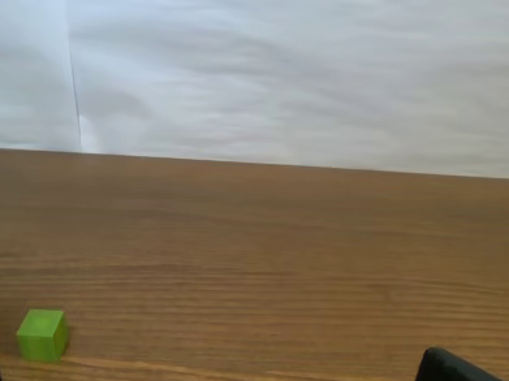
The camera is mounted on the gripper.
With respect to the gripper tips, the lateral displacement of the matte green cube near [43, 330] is 11.9 centimetres left.
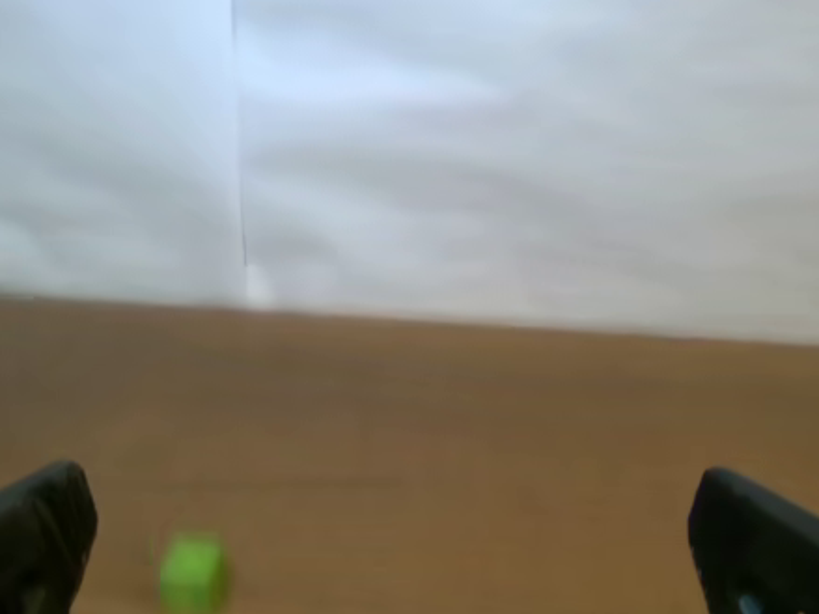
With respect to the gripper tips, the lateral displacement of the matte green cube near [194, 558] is 10.5 centimetres left.
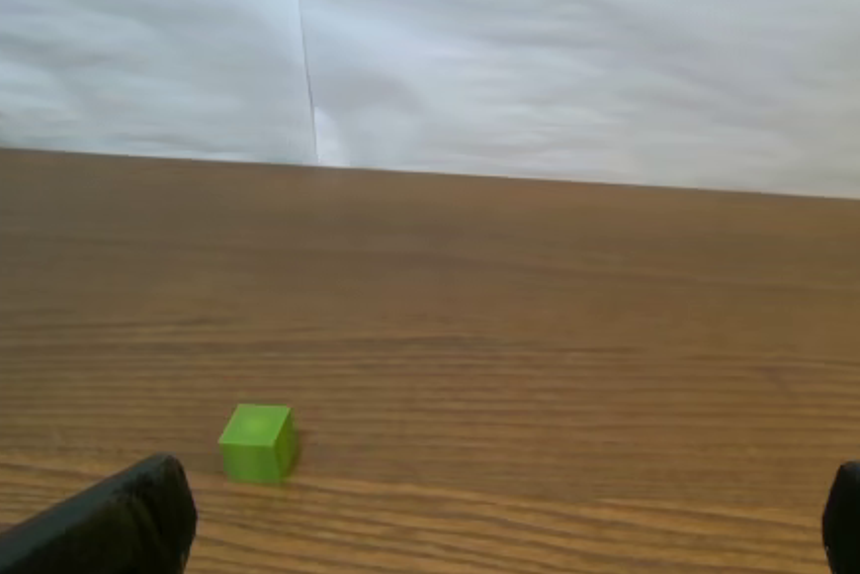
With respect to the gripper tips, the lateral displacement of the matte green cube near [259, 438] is 11.9 centimetres left.
